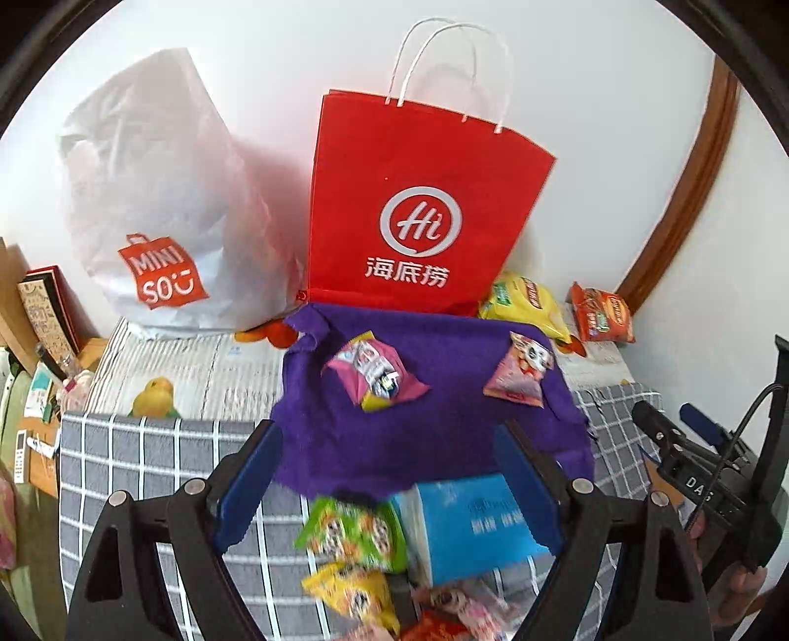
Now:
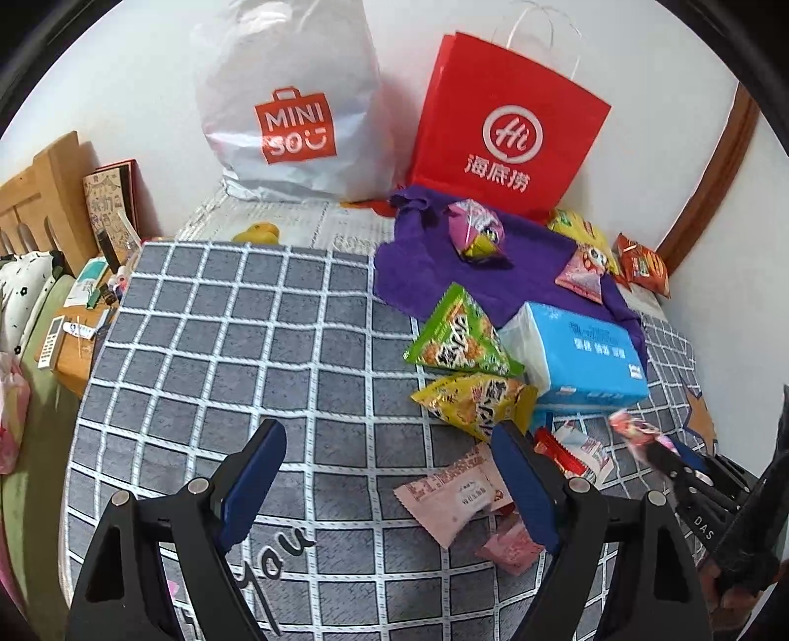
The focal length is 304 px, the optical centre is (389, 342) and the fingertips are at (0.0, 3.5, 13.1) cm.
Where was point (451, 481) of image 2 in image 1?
out of view
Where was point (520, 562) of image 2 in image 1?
out of view
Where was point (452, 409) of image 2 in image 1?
[333, 601]
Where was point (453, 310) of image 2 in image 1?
[326, 517]
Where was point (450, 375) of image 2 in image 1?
[337, 566]
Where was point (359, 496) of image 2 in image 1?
out of view
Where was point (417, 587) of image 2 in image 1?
out of view
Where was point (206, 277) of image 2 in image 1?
[116, 459]
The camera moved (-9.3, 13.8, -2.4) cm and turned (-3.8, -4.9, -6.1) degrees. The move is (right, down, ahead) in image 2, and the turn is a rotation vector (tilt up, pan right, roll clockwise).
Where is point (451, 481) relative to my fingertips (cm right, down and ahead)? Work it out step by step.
In image 1: out of view, so can't triangulate
Depth by eye ≈ 18.8 cm
Right of the camera ≈ 4.2 cm
Down from the camera ≈ 9.4 cm
Offset = (right, down, depth) - fingertips = (4.2, 9.4, 18.8) - (0.0, 3.5, 13.1) = (4.2, 5.9, 5.7) cm
Between the fingers? no
